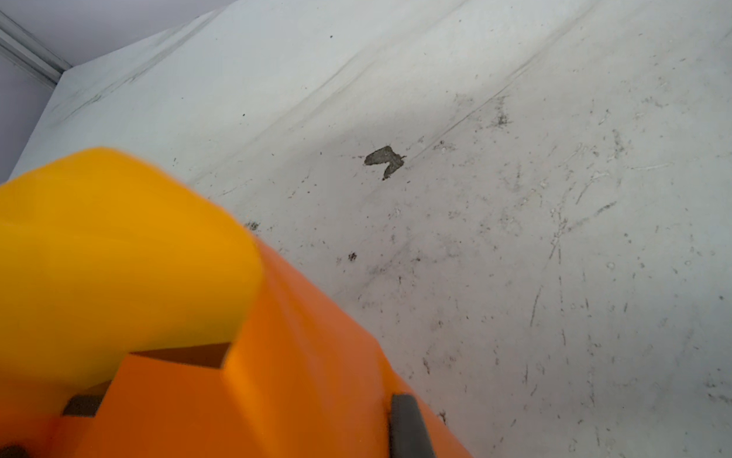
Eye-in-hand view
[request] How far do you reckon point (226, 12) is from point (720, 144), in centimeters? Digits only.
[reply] 50.7
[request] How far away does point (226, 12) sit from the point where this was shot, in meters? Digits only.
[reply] 0.481
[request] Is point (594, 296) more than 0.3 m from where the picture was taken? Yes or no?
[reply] no
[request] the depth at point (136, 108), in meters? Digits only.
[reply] 0.474
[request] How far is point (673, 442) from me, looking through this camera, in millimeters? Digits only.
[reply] 174
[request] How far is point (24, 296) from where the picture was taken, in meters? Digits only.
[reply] 0.100
